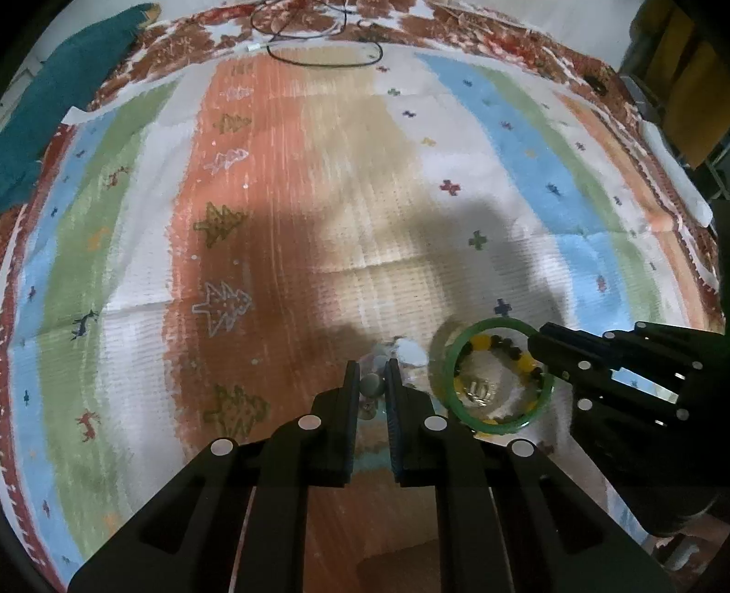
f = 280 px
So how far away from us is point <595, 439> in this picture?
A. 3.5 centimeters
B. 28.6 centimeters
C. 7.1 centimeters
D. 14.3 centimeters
C

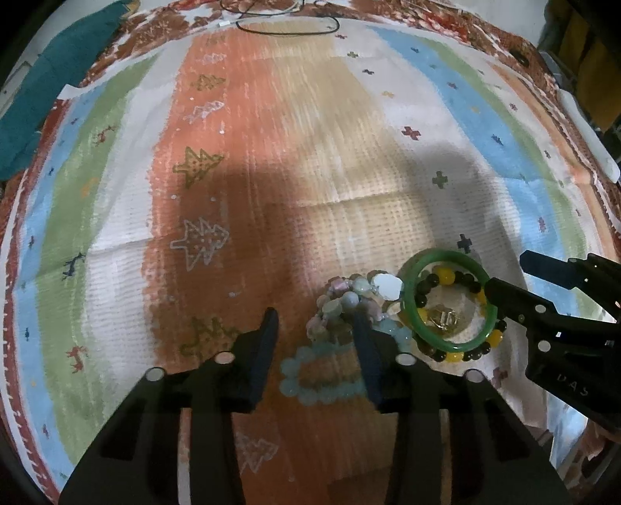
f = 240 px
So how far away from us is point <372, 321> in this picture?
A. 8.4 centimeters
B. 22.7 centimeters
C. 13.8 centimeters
C

